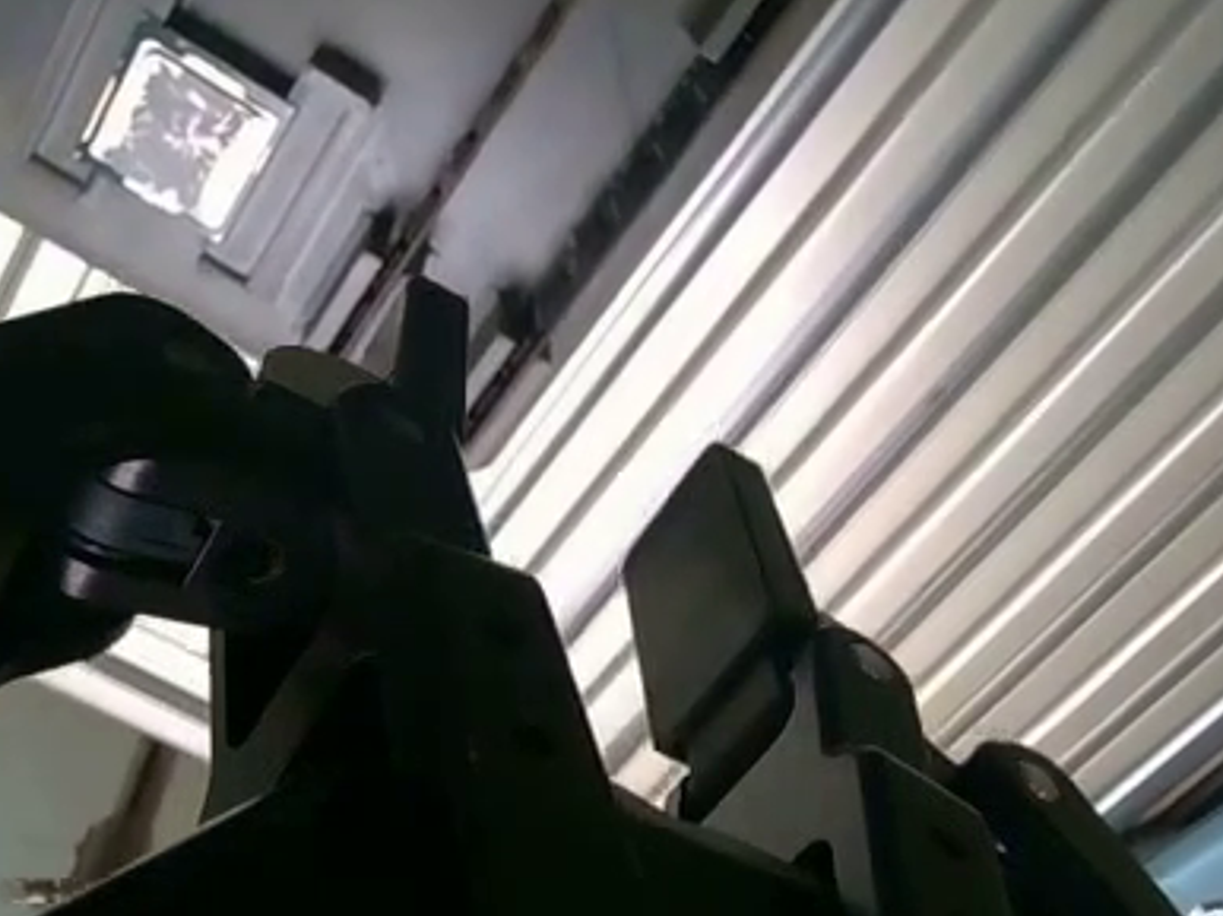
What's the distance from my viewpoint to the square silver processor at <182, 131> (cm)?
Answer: about 27.3 cm
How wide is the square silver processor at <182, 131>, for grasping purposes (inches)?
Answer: about 1.4 in
